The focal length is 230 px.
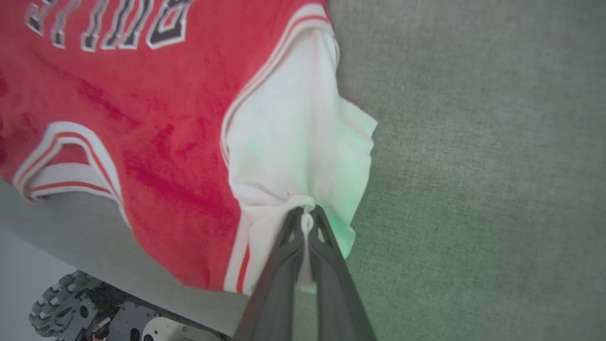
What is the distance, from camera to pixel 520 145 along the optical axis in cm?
11.1

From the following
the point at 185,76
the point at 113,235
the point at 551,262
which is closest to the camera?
the point at 551,262

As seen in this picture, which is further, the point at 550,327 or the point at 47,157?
the point at 47,157

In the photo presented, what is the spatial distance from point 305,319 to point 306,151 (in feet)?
0.33

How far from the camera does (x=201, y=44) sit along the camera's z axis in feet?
0.46

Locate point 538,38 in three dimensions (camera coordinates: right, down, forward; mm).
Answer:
(119, -66, 110)

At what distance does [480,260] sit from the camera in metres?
0.11

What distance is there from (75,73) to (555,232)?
1.012 feet

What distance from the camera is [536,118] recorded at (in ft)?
0.36

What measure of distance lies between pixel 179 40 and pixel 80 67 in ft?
0.28

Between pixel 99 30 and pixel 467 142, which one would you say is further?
pixel 99 30

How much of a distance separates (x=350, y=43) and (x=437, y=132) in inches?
2.62

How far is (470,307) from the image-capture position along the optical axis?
0.12 meters

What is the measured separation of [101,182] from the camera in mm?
168

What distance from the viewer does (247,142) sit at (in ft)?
0.38

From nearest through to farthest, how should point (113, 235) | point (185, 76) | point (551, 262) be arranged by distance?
1. point (551, 262)
2. point (185, 76)
3. point (113, 235)

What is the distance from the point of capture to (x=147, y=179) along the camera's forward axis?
0.477 ft

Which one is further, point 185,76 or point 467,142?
point 185,76

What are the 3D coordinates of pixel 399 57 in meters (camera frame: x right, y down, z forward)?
(0.052, -0.060, 0.122)

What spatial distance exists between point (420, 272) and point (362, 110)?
90mm

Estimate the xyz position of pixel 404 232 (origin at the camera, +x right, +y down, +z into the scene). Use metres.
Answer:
(0.054, 0.033, 0.122)

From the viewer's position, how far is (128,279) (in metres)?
0.18

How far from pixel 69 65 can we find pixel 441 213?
26.5 centimetres
